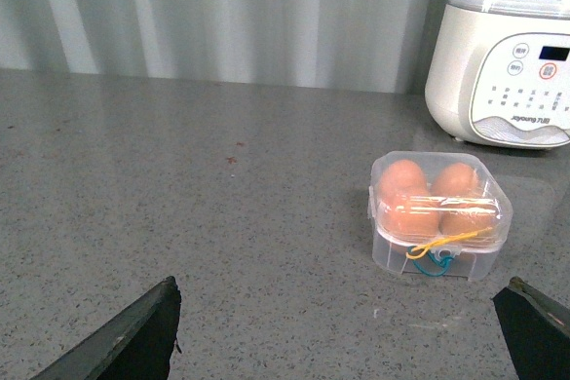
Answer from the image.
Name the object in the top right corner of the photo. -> It is a white kitchen appliance with buttons and a small dark display on its front.
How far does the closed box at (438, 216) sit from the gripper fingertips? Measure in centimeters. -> 20.5 centimetres
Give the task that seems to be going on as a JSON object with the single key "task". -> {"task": "reaching for a clear plastic container of eggs, likely to pick it up"}
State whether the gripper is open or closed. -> The gripper is open.
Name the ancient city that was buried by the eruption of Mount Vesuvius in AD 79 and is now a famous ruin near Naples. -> The city was Pompeii.
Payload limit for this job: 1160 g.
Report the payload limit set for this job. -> 1160 g
